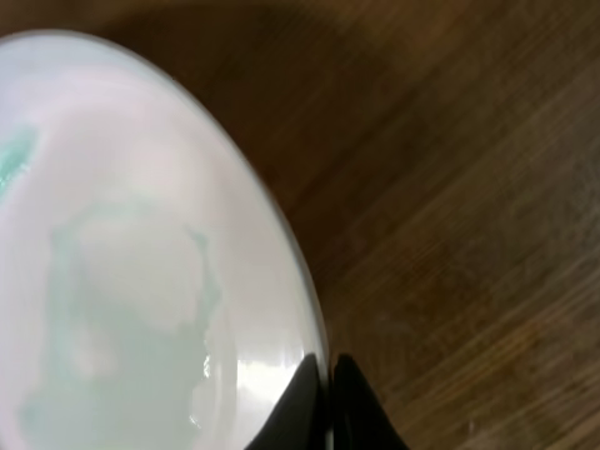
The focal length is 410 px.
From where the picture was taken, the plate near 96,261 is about 139 mm away.
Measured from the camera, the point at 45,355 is 151 mm away.
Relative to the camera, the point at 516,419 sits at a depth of 130 mm.
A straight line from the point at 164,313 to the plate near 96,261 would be 29 mm long.
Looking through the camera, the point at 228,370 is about 132 mm away.
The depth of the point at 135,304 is 137 mm.
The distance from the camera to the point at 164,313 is 134 mm.
